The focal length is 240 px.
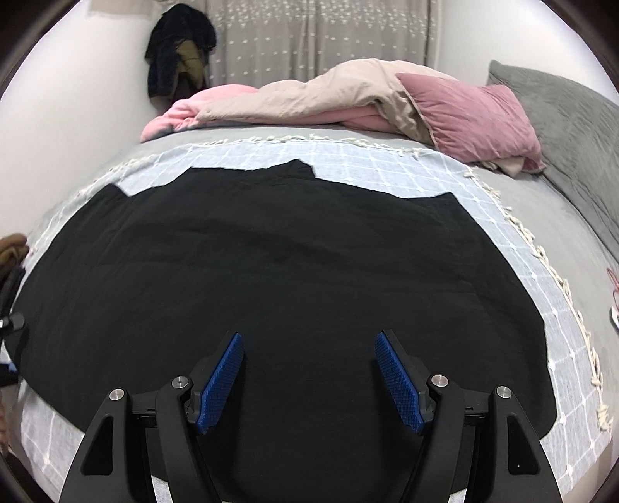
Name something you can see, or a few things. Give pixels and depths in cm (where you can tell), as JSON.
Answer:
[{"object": "pink pillow", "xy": [476, 120], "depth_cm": 52.4}, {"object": "bed", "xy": [542, 217]}, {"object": "black garment", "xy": [270, 271], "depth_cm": 18.2}, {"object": "rumpled beige-and-pink duvet", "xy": [309, 93], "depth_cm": 66.2}, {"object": "grey pillow", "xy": [561, 115]}, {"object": "grey patterned curtain", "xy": [320, 34]}]

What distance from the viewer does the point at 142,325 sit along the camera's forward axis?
136mm

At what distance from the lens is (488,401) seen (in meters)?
0.060

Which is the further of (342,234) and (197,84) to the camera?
(197,84)

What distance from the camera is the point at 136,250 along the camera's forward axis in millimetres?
191

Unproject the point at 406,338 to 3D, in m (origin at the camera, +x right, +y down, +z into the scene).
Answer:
(0.061, 0.043, 0.142)

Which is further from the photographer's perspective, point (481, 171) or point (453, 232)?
point (481, 171)

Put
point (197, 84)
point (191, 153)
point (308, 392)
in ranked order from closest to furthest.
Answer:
point (308, 392) → point (191, 153) → point (197, 84)

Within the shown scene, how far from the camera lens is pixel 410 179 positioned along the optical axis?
0.416m

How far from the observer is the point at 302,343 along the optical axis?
0.451ft

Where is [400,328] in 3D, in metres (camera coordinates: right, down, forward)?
(0.058, 0.038, 0.148)

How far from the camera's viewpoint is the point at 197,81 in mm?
1509

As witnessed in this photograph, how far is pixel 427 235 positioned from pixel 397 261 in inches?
2.32

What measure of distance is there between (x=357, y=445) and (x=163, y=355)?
4.85 inches

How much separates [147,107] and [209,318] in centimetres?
241.4

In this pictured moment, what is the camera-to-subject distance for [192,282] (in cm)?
16.9

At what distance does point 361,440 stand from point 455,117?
0.842m

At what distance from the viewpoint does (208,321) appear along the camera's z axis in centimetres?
14.6
